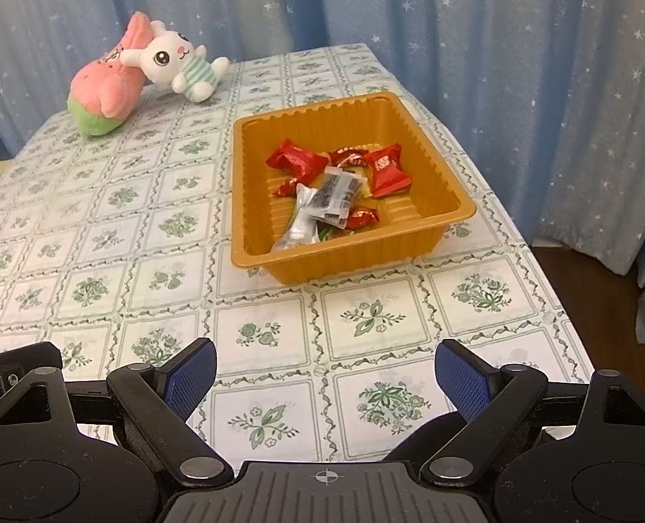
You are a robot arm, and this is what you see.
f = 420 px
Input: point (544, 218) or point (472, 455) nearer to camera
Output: point (472, 455)
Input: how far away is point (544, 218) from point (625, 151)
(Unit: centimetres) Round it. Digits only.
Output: 38
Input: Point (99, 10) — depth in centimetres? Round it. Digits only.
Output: 88
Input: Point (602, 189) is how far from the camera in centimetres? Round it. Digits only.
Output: 110
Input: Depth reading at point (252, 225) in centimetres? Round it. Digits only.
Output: 40
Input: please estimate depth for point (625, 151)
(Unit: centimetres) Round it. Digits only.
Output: 97
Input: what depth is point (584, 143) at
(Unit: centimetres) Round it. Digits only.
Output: 104
